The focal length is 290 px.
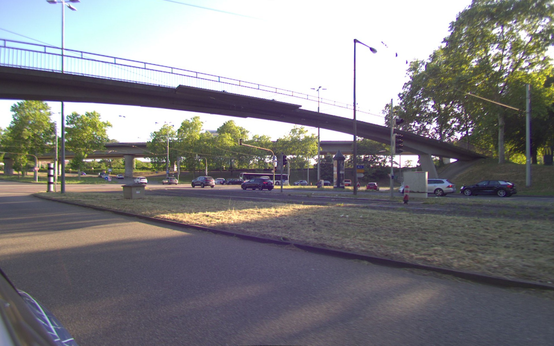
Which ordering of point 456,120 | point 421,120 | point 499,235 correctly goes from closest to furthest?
1. point 499,235
2. point 421,120
3. point 456,120

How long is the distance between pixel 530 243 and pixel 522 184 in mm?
31038

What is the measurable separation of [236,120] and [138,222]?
1650cm

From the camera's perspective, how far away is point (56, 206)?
15.8 meters

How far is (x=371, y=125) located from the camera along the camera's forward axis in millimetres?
27080

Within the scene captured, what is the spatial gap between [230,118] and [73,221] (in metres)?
15.2

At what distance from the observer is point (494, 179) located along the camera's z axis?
3225 centimetres

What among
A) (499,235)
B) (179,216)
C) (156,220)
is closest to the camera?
(499,235)

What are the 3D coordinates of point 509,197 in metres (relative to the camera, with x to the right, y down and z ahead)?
(20.02, 2.12, 24.35)

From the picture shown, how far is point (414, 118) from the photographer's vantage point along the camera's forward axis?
1705 inches

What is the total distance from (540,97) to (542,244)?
119 ft

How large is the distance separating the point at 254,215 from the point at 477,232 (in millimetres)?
6561

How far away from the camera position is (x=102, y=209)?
12.4 m

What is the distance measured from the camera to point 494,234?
6615mm

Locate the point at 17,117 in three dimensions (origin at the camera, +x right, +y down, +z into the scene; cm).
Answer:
(-5340, -1106, 6018)

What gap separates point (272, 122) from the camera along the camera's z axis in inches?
930

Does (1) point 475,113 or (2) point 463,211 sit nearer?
(2) point 463,211

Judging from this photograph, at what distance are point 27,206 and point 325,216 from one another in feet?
53.3

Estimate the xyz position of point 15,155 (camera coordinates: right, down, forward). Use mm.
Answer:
(-59603, -3694, 66727)

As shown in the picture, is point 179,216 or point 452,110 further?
point 452,110

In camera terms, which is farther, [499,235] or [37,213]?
[37,213]

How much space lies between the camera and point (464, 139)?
54.8m

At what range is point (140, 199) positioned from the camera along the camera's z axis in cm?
1722
